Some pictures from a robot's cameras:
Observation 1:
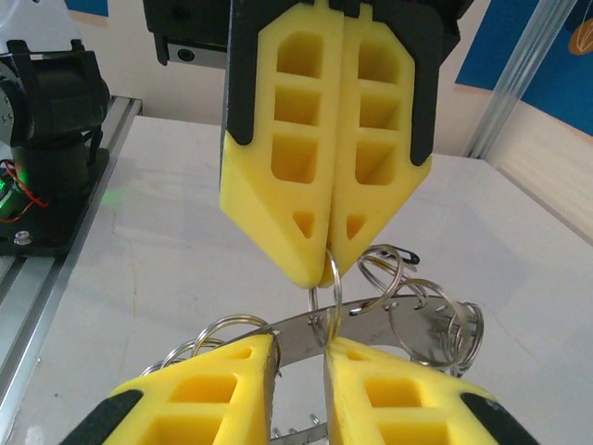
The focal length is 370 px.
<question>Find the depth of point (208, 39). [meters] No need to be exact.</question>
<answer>Around 0.12 m.</answer>
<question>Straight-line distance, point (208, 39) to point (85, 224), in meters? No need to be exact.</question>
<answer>Somewhere around 0.31 m.</answer>
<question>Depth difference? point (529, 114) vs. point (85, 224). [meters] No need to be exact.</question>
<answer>Around 0.36 m deeper.</answer>
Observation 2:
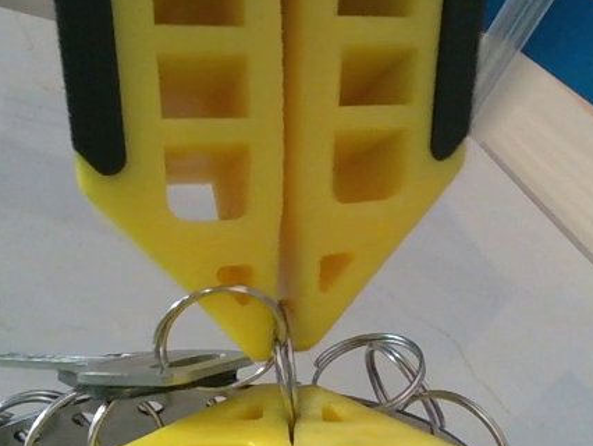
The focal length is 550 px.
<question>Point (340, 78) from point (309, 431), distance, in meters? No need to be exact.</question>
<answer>I get 0.05 m.</answer>
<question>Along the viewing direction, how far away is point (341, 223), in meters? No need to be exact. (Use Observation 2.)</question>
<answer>Close to 0.08 m.</answer>
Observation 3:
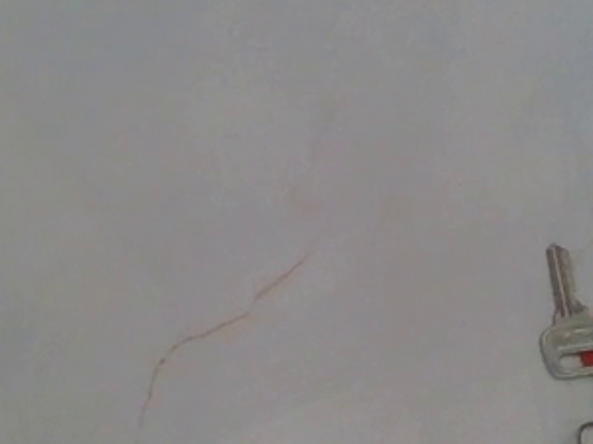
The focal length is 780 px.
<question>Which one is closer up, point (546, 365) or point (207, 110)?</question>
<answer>I'd say point (546, 365).</answer>
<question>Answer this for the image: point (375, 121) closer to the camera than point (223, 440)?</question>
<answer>No</answer>
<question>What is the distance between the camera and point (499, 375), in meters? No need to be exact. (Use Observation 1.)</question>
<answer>Somewhere near 0.32 m.</answer>
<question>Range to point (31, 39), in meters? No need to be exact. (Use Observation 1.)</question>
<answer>Estimated at 0.28 m.</answer>
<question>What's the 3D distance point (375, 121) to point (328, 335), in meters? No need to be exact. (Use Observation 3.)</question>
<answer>I get 0.10 m.</answer>
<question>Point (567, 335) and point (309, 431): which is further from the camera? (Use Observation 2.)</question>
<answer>I'd go with point (567, 335).</answer>
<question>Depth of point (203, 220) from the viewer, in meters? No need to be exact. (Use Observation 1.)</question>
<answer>About 0.41 m.</answer>
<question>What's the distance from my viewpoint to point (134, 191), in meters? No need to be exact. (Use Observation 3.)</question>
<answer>The camera is 0.33 m from point (134, 191).</answer>
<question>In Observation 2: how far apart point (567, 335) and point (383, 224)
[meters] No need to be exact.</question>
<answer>It comes to 0.47 m.</answer>
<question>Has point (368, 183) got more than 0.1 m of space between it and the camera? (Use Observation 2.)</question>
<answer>No</answer>
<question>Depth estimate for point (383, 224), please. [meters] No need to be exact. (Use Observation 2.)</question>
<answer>It's roughly 0.08 m from the lens.</answer>
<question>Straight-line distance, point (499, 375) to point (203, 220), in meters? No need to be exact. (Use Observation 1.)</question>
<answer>That's roughly 0.33 m.</answer>
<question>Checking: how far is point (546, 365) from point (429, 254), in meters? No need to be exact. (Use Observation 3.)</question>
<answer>Best guess: 0.06 m.</answer>
